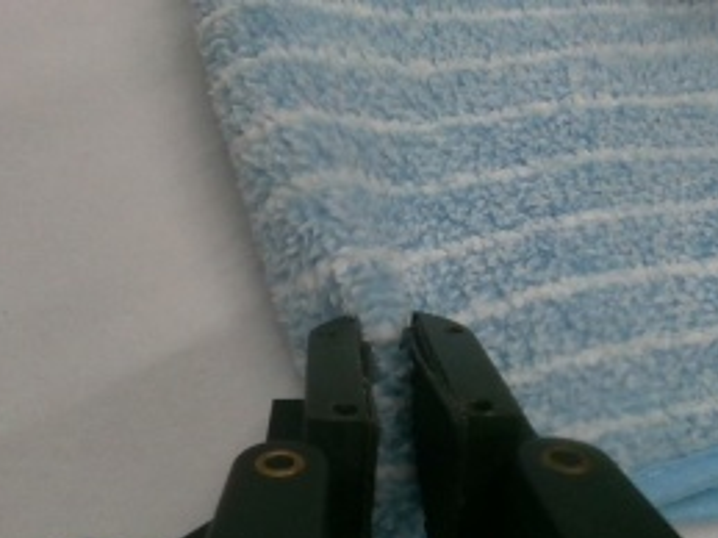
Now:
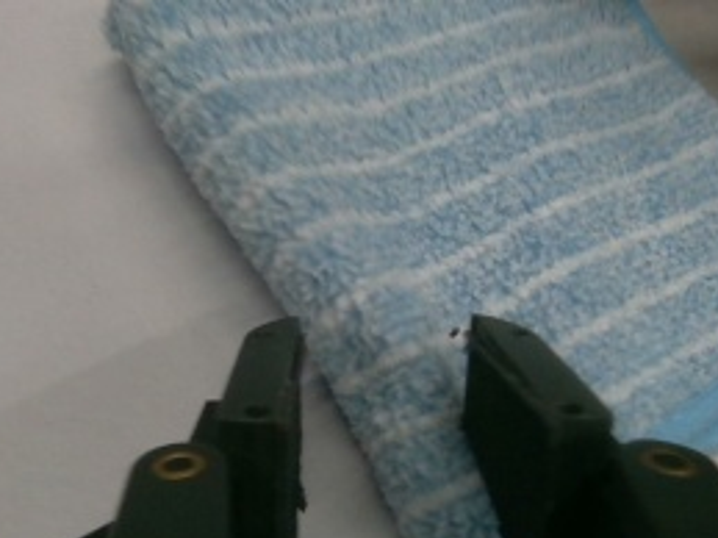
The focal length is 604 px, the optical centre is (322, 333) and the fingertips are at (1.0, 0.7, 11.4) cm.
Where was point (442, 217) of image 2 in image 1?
[458, 199]
